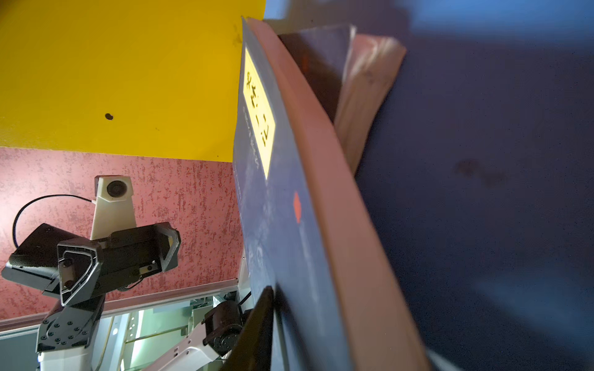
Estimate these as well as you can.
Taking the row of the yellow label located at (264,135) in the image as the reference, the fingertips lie below it.
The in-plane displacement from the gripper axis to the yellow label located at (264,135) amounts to 1.2 cm to the left and 6.1 cm up.
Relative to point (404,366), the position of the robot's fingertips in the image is higher.
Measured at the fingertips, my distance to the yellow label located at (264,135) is 7.1 cm.
